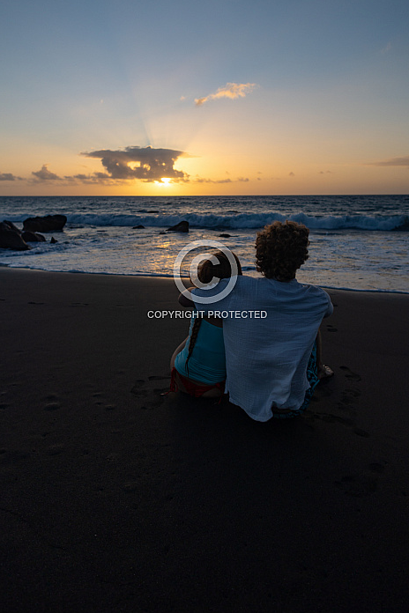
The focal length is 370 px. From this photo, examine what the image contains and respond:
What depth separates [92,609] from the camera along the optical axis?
1.49 m

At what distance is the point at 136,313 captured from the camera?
16.7ft

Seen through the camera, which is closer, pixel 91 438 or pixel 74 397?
pixel 91 438

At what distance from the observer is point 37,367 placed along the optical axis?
3.42m

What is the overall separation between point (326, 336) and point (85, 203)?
62.0m

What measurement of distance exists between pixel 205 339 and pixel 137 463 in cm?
87

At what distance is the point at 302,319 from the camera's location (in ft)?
7.36

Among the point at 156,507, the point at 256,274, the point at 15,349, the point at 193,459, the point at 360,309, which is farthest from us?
the point at 256,274

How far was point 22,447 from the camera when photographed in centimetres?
235

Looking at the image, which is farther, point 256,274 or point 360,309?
point 256,274

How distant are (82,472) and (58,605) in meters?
0.71

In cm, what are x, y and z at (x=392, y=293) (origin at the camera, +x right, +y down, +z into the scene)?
(316, -22, 619)

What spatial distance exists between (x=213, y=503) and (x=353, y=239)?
16.0 meters

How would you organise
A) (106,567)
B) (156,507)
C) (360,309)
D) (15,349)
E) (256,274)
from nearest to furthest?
(106,567) < (156,507) < (15,349) < (360,309) < (256,274)

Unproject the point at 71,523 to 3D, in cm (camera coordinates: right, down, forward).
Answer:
(-63, 102, 185)

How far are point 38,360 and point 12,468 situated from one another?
1.53 metres

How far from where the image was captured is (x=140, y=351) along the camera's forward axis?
12.4ft

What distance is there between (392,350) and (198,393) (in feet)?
7.48

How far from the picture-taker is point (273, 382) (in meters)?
2.38

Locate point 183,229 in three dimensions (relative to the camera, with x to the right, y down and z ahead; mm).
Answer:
(-1219, -4545, 21465)

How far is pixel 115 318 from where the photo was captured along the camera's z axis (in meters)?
4.86

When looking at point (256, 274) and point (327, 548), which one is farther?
point (256, 274)

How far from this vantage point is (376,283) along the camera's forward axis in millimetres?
7037
